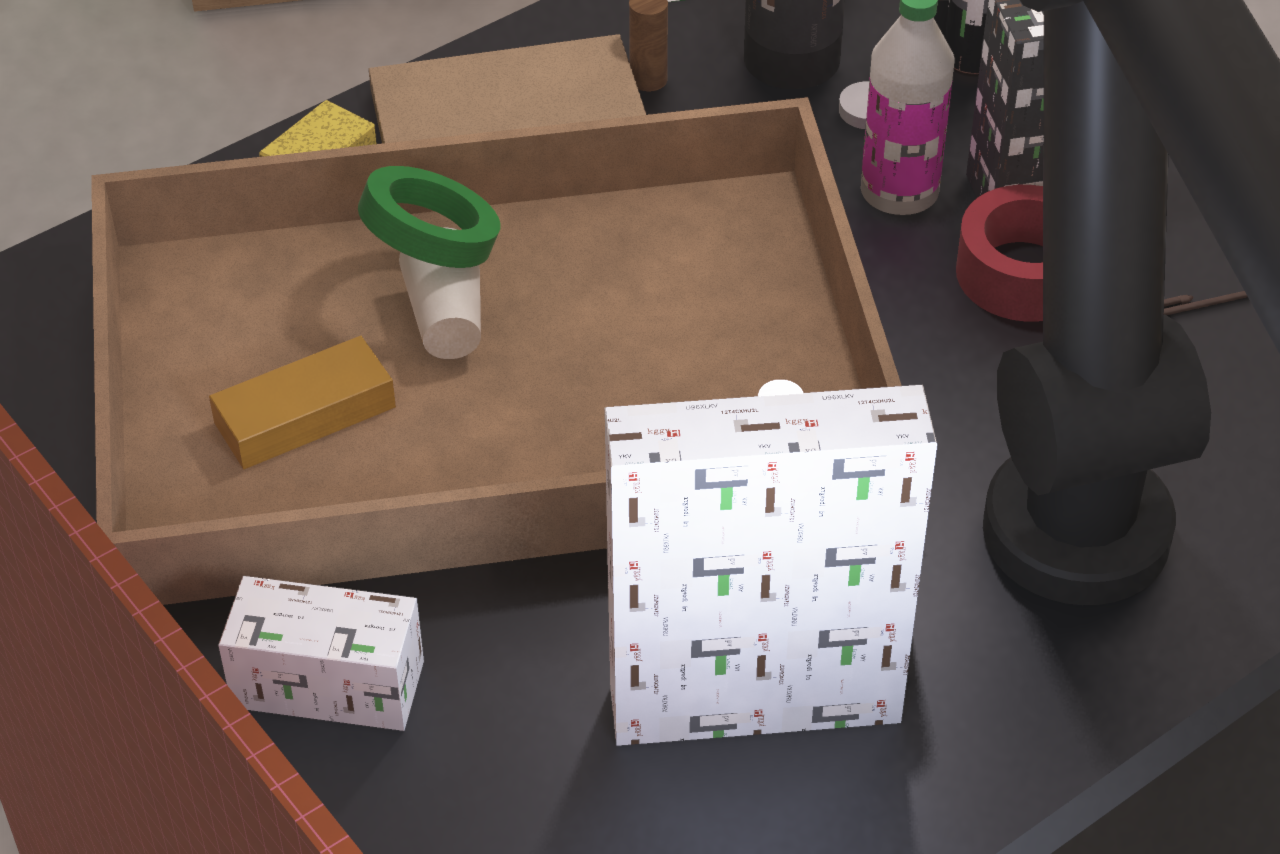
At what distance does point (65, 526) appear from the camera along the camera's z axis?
5.342ft

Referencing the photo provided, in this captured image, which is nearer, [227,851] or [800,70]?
[227,851]

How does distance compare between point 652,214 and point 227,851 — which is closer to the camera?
point 227,851

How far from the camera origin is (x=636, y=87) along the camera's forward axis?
214.6cm

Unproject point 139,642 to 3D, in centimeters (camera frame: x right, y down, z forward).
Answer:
(-32.9, 14.2, 159.7)

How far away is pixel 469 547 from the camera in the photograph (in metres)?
1.796

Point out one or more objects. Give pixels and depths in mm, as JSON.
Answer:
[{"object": "cup", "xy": [444, 305], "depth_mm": 1912}]

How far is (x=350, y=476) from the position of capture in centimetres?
186.7

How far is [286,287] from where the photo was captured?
200.8cm

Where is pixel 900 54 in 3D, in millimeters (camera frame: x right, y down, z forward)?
(210, -300, 1960)

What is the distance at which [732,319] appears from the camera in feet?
6.500

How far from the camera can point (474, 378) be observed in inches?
76.27

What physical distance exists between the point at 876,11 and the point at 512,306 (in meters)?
0.508

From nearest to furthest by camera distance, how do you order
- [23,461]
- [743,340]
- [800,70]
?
[23,461] → [743,340] → [800,70]

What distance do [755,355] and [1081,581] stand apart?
13.50 inches

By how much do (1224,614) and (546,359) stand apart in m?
0.565

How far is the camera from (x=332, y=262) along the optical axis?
2028mm

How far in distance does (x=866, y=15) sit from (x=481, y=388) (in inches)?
22.99
